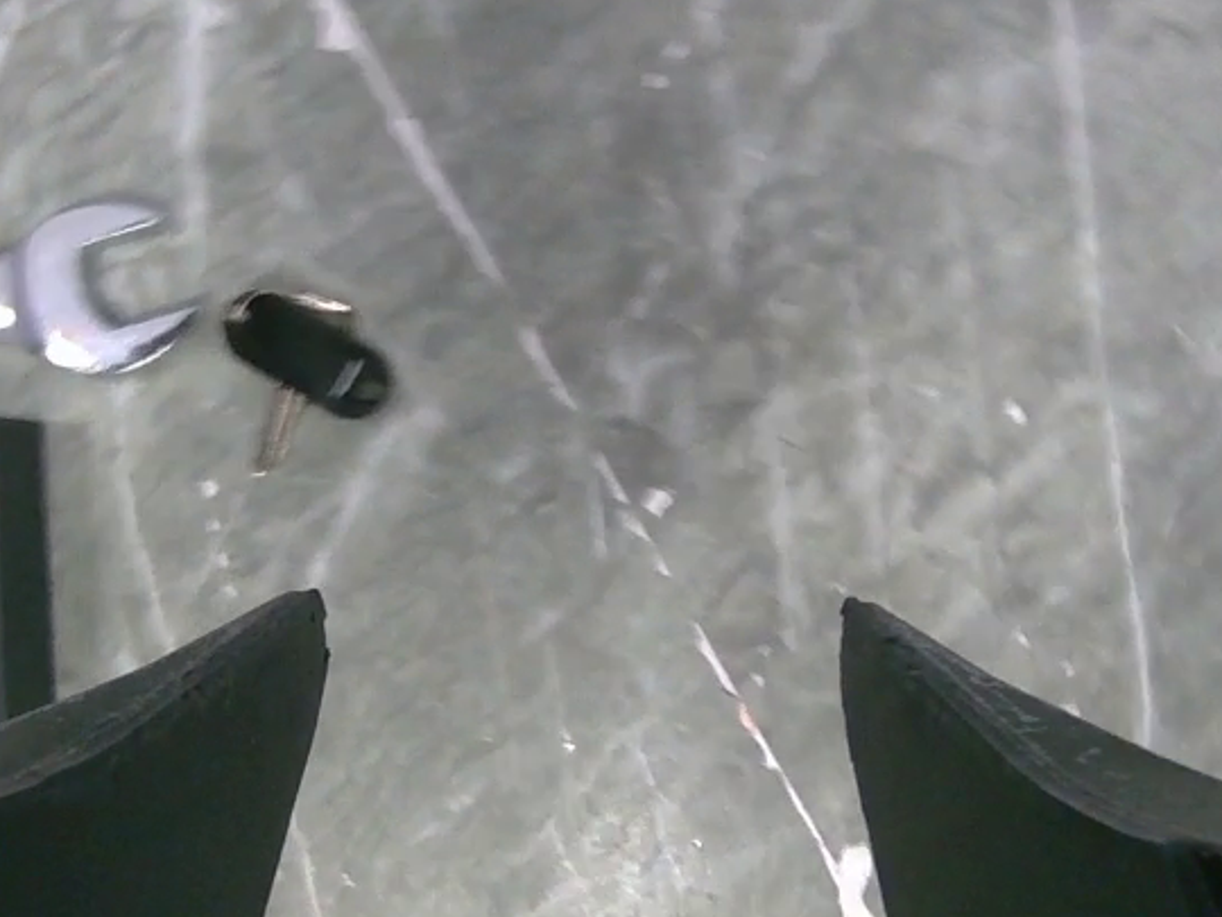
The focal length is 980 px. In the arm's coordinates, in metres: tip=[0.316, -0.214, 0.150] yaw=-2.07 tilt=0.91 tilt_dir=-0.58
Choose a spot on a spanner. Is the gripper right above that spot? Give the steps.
Spanner: at (12, 297)
Where the gripper would land: (555, 569)
Offset right in the picture ≈ -0.150 m
Offset up in the picture ≈ 0.074 m
Picture right, in the arm's axes = (cos(yaw), sin(yaw)) = (cos(-2.07), sin(-2.07)) = (-0.479, -0.878)
Picture up, in the arm's axes = (-sin(yaw), cos(yaw)) = (0.878, -0.479)
Move = offset right * picture right + offset up * picture up = -0.150 * (-0.479, -0.878) + 0.074 * (0.878, -0.479) = (0.137, 0.096) m
Target = tip + move = (0.316, -0.214) + (0.137, 0.096) = (0.453, -0.118) m
Length of the move = sqrt(0.137^2 + 0.096^2) = 0.167 m
Lined up (within 0.02 m)? 0.167 >= 0.02, so no
